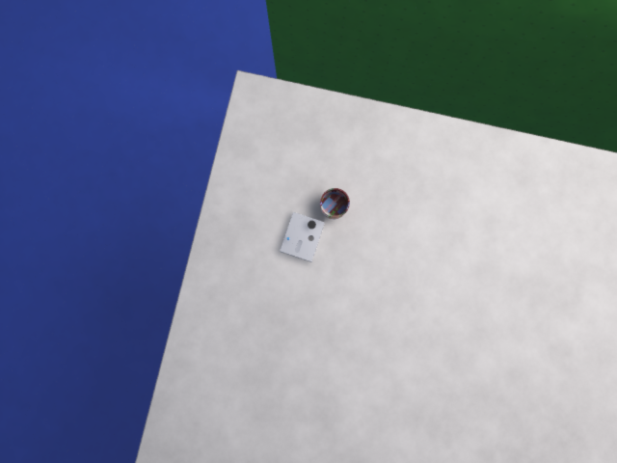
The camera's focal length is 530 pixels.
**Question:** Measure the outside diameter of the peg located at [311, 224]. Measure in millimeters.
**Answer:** Roughly 15 millimetres.

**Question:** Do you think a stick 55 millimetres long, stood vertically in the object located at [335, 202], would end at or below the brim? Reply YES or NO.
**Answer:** NO.

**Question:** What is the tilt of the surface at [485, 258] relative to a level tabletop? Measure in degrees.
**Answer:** Roughly 0°.

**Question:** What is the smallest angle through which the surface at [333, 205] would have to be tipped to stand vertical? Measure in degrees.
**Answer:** Roughly 90°.

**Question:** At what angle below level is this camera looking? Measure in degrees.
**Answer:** Roughly 82°.

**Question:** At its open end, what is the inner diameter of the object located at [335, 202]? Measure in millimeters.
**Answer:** Roughly 47 millimetres.

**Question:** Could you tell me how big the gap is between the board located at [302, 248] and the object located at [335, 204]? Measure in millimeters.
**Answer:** Roughly 10 millimetres.

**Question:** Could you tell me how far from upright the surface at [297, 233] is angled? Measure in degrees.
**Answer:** Roughly 90°.

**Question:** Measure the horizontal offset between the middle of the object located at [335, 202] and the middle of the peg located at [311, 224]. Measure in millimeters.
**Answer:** Roughly 55 millimetres.

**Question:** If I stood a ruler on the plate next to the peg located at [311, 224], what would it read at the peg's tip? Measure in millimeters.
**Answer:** Roughly 8 millimetres.

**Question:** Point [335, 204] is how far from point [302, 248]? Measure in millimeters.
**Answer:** Roughly 101 millimetres.

